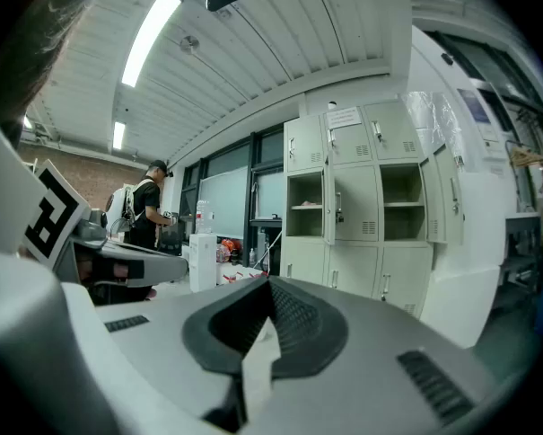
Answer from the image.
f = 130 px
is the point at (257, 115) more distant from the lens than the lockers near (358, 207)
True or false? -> True.
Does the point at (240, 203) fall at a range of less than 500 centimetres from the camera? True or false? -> True.
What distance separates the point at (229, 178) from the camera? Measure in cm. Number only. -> 239.1
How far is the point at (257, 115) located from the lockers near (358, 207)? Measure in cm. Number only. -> 189.8
